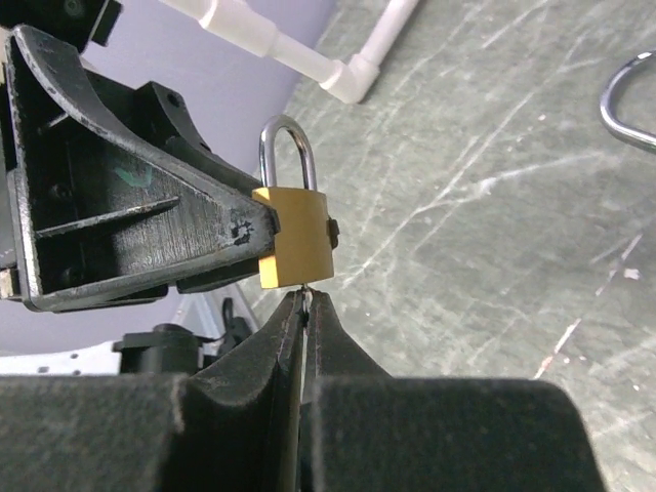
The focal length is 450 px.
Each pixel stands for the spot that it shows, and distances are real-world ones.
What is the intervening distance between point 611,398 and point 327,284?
0.27m

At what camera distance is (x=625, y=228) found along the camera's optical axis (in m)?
0.25

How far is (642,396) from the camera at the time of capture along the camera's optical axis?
0.23 metres

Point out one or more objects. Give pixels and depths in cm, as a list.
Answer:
- padlock [296,236]: 14.1 cm
- key [303,293]: 13.8 cm
- open shackle [608,100]: 27.7 cm

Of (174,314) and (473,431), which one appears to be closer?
(473,431)

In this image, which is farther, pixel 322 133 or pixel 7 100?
pixel 322 133

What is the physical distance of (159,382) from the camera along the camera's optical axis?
33mm

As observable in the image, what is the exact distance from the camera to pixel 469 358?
0.31 meters

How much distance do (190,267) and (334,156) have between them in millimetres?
393

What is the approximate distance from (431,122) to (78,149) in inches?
12.33

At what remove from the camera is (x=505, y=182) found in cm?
32.3

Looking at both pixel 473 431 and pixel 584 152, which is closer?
pixel 473 431

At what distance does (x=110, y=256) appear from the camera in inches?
5.93

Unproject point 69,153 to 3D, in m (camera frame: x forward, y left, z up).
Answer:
(0.159, 0.094, 0.034)

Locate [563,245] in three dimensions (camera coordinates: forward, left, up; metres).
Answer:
(0.279, -0.148, 0.000)

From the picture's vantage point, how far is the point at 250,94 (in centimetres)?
63.7

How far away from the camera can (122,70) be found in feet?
1.83

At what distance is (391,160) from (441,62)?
0.330 ft
